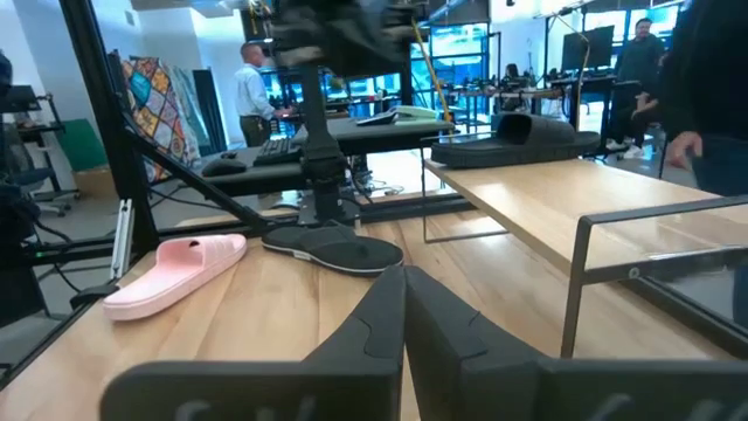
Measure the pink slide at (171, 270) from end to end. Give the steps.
Real size: about 20.2 cm
Edge pixels: (105, 313), (228, 235)
Size in the image = sqrt((228 - 105)^2 + (313 - 235)^2) = 146 px
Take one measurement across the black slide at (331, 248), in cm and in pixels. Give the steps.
Real size: about 7.0 cm
Edge pixels: (326, 267), (339, 226)
Size in the image = sqrt((339 - 326)^2 + (267 - 226)^2) = 43 px
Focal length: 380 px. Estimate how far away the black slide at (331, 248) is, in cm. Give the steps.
Distance = focal length * real size / size in the image = 380 * 7.0 / 43 = 61.9 cm
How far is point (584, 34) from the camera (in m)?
3.501
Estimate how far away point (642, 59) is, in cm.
341.0
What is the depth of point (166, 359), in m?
0.424
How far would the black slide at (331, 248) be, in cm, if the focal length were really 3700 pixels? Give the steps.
Distance = focal length * real size / size in the image = 3700 * 7.0 / 43 = 602.3 cm
